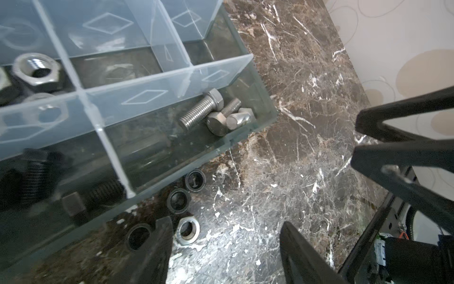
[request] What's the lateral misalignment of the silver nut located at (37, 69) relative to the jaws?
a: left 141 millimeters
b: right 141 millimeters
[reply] a: left 141 millimeters
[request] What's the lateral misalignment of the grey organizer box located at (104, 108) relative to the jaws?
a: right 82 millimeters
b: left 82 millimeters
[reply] b: left 82 millimeters
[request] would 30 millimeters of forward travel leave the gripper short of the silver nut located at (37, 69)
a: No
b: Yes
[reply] b: Yes
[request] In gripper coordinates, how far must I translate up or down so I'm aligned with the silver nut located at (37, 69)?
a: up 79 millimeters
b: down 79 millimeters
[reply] a: up 79 millimeters
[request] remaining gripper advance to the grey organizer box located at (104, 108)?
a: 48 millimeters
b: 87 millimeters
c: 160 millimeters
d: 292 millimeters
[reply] a: 48 millimeters
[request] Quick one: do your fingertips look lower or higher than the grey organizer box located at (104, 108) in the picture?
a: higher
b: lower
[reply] b: lower
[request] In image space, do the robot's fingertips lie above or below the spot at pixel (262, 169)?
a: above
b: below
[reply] b: below
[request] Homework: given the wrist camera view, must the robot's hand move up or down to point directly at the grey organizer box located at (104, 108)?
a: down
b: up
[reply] b: up
